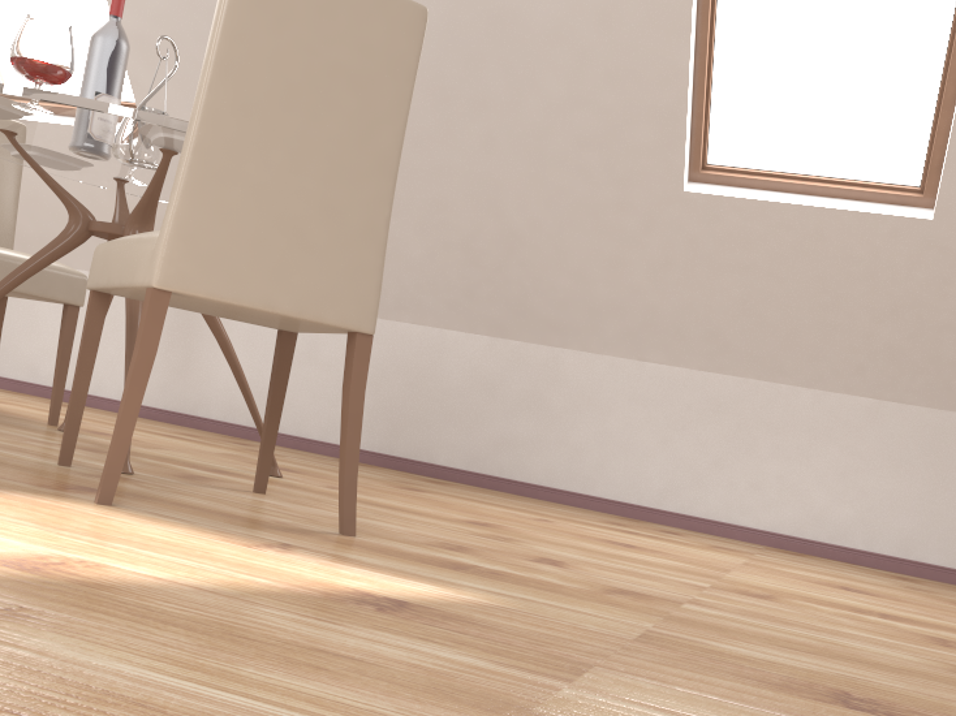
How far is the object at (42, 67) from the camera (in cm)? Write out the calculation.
Edge pixels: (29, 14), (29, 80)
Real span ≈ 14.5 cm
Span in pixels = 80 - 14 = 66 px
Focal length ≈ 1160 px
Depth = focal length × real span / span in pixels = 1160 × 14.5 / 66 = 254.8 cm
